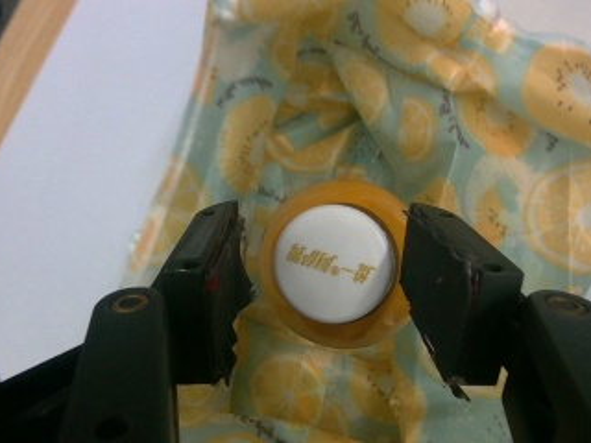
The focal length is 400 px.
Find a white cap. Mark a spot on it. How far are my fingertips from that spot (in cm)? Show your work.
Where the fingertips would meet: pixel (320, 248), depth ≈ 11.4 cm
White cap: pixel (333, 261), depth ≈ 9.8 cm
Ahead = object depth - fingertip depth = 9.8 - 11.4 = -1.6 cm
Right of the fingertips ≈ 0.2 cm
Down from the fingertips ≈ 0.2 cm
Total distance = sqrt(ahead^2 + right^2 + down^2) = sqrt((-1.6)^2 + 0.2^2 + 0.2^2) = 1.6 cm
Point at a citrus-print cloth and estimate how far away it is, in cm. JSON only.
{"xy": [401, 95], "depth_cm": 19.4}
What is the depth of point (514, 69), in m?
0.166
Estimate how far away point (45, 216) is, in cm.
30.7
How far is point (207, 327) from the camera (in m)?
0.077
